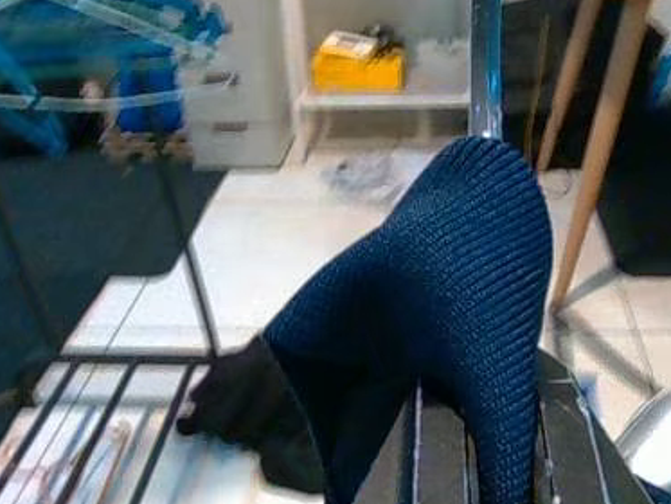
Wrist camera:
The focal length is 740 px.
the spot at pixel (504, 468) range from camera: 7.6 cm
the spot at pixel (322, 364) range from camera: 11.2 cm
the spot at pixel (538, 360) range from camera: 8.8 cm
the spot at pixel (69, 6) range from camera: 85.3 cm
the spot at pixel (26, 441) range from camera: 127.5 cm
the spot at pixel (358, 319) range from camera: 10.4 cm
